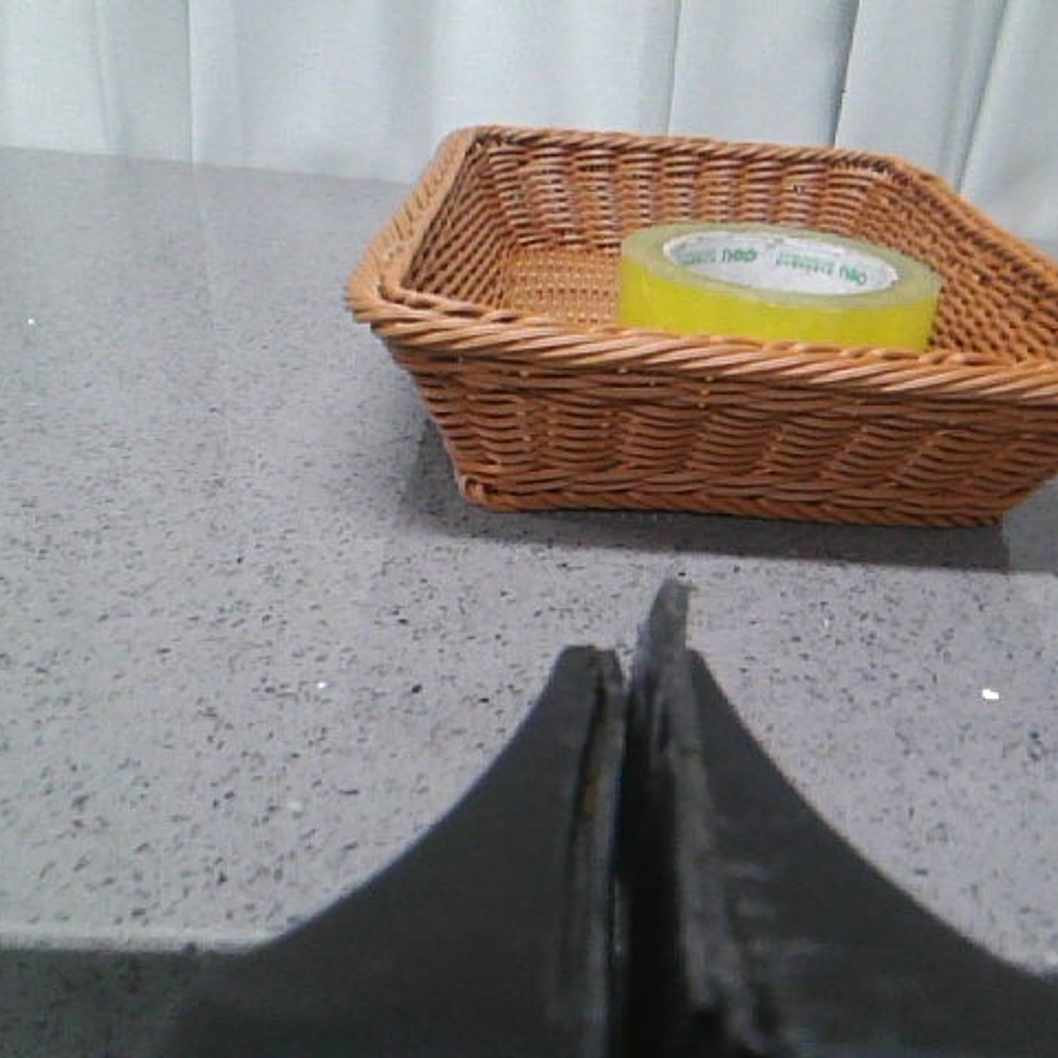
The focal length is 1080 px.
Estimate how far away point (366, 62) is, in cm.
71.7
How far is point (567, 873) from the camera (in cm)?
7.2
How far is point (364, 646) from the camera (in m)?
0.261
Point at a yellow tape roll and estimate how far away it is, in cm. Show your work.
Pixel: (799, 303)
Opposite edges: (620, 269), (936, 298)
Span in the image = sqrt((936 - 620)^2 + (298 - 269)^2) = 317 px
Real span: about 10.4 cm
Distance from the camera = focal length * real span / span in the image = 1080 * 10.4 / 317 = 35.4 cm
